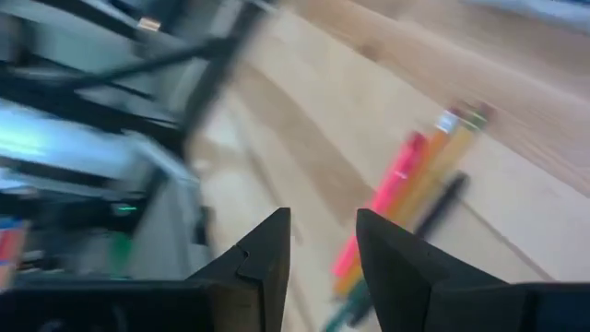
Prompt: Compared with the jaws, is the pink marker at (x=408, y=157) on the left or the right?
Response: Right.

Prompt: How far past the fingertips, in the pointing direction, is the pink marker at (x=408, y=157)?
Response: 0.128 m.

